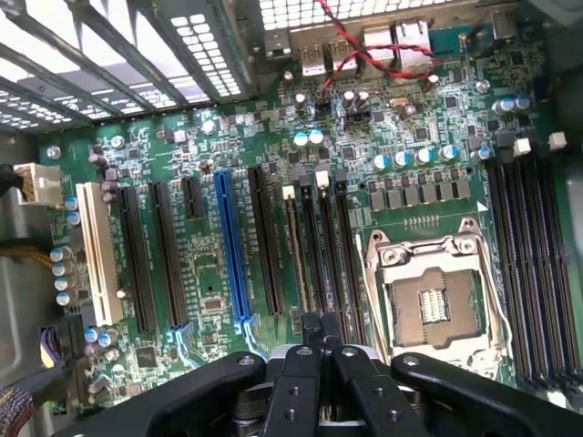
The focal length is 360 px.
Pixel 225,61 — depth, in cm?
16.5 centimeters from the camera.
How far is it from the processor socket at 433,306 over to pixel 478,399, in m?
0.141 meters or so.
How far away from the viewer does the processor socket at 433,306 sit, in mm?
About 218 millimeters from the camera.
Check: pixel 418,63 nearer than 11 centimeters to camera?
No.
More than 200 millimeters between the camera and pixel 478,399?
No.
